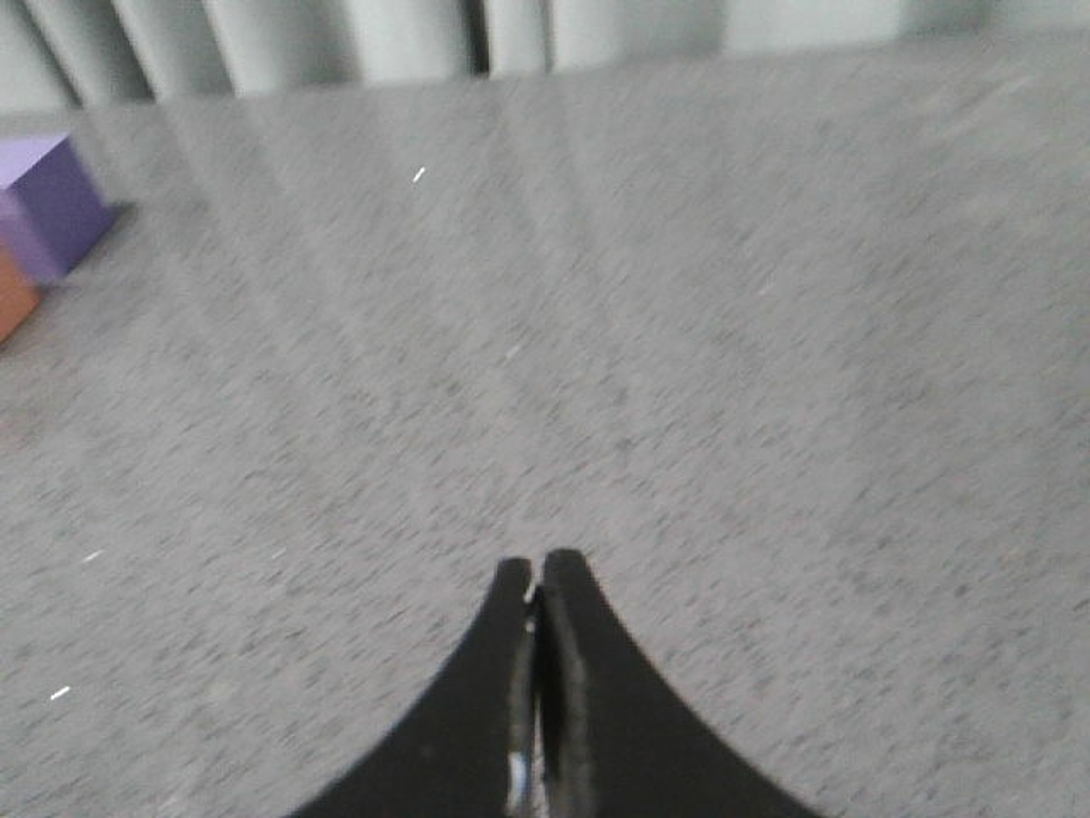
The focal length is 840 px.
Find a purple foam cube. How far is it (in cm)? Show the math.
Position in the image: (55, 213)
Endpoints: (57, 135), (57, 278)
Apparent size = 278 - 135 = 143 px
Physical size ~ 8.4 cm
Depth = focal length * physical size / apparent size = 840 * 8.4 / 143 = 49.3 cm
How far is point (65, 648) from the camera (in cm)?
30.2
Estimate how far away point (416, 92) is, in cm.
61.7
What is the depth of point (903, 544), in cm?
27.8
